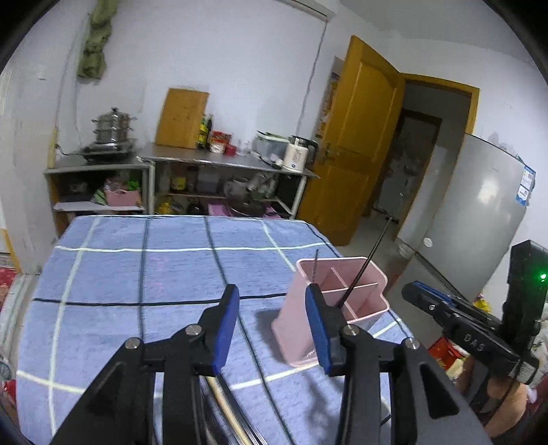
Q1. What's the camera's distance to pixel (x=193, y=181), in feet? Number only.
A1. 4.8

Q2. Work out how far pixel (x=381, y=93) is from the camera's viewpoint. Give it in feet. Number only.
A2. 4.3

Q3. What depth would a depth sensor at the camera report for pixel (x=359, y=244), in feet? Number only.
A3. 7.8

